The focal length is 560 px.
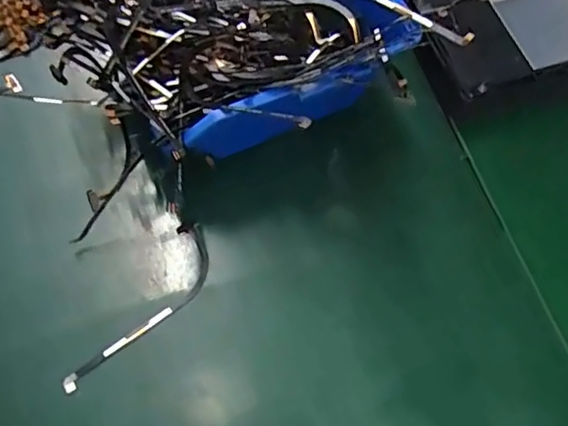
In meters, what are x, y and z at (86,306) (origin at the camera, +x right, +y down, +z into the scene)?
(-0.087, 0.041, 0.251)

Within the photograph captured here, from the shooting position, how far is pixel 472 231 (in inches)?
11.13

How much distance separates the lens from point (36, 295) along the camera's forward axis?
0.25 meters

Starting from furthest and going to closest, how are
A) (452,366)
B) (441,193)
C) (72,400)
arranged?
1. (441,193)
2. (452,366)
3. (72,400)

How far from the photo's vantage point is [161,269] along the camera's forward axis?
256 millimetres

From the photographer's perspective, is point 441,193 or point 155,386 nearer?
point 155,386

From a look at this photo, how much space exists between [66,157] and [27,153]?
0.80 inches

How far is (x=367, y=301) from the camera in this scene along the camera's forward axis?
265 millimetres

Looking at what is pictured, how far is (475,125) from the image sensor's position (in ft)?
0.95

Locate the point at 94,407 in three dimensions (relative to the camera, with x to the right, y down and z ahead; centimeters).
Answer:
(-7.7, 7.9, 23.2)

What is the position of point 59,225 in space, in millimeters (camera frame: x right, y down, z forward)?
(-104, 6, 264)

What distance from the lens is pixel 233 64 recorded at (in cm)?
24.3

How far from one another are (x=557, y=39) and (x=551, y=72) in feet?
0.07

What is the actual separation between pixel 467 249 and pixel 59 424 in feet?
0.66

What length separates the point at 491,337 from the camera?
0.855 feet

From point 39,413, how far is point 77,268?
63mm

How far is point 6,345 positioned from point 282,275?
0.12m

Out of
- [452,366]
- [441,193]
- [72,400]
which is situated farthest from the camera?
[441,193]

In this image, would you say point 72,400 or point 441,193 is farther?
point 441,193

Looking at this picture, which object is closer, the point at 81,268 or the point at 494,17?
the point at 81,268

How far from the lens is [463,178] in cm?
29.1

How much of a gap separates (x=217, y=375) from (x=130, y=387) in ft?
0.12

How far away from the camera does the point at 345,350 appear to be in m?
0.25
